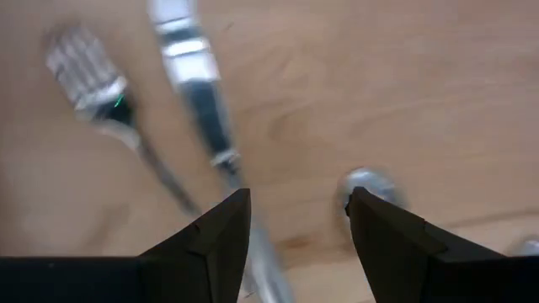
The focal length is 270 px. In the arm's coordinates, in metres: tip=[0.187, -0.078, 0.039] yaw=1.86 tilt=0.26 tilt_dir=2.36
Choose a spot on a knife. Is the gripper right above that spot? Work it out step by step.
Knife: pixel (198, 84)
Where the gripper would land: (271, 171)
Error right in the picture ≈ -0.037 m
Error up in the picture ≈ 0.047 m
Picture right, in the arm's axes = (cos(yaw), sin(yaw)) = (cos(1.86), sin(1.86)) = (-0.285, 0.958)
Picture up, in the arm's axes = (-sin(yaw), cos(yaw)) = (-0.958, -0.285)
Move = error right × picture right + error up × picture up = -0.037 × (-0.285, 0.958) + 0.047 × (-0.958, -0.285) = (-0.034, -0.049) m
New position = tip + move = (0.187, -0.078) + (-0.034, -0.049) = (0.153, -0.127) m
Distance to move = √((-0.034)² + (-0.049)²) = 0.060 m
Lined up (within 0.02 m)? 0.060 ≥ 0.02, so no
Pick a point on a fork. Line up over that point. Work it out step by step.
Fork: pixel (93, 80)
Where the gripper would land: (271, 171)
Error right in the picture ≈ -0.084 m
Error up in the picture ≈ 0.049 m
Picture right, in the arm's axes = (cos(yaw), sin(yaw)) = (cos(1.86), sin(1.86)) = (-0.285, 0.958)
Picture up, in the arm's axes = (-sin(yaw), cos(yaw)) = (-0.958, -0.285)
Move = error right × picture right + error up × picture up = -0.084 × (-0.285, 0.958) + 0.049 × (-0.958, -0.285) = (-0.023, -0.094) m
New position = tip + move = (0.187, -0.078) + (-0.023, -0.094) = (0.164, -0.172) m
Distance to move = √((-0.023)² + (-0.094)²) = 0.097 m
Lined up before moving (within 0.02 m)? 0.097 ≥ 0.02, so no
